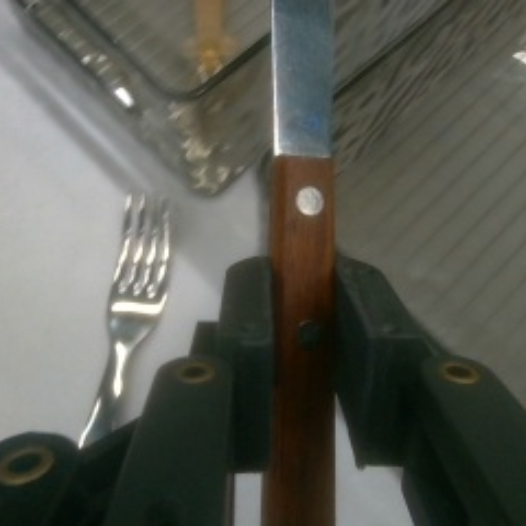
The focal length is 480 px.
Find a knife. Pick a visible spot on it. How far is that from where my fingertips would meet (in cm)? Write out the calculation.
Where the fingertips would meet: pixel (295, 290), depth ~ 11.2 cm
Knife: pixel (299, 498), depth ~ 8.4 cm
Ahead = object depth - fingertip depth = 8.4 - 11.2 = -2.8 cm
Right of the fingertips ~ -0.2 cm
Down from the fingertips ~ 3.5 cm
Distance = sqrt(ahead**2 + right**2 + down**2) = sqrt((-2.8)**2 + (-0.2)**2 + 3.5**2) = 4.5 cm
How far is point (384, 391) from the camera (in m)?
0.070
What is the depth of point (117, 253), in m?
0.213
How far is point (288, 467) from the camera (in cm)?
8.4
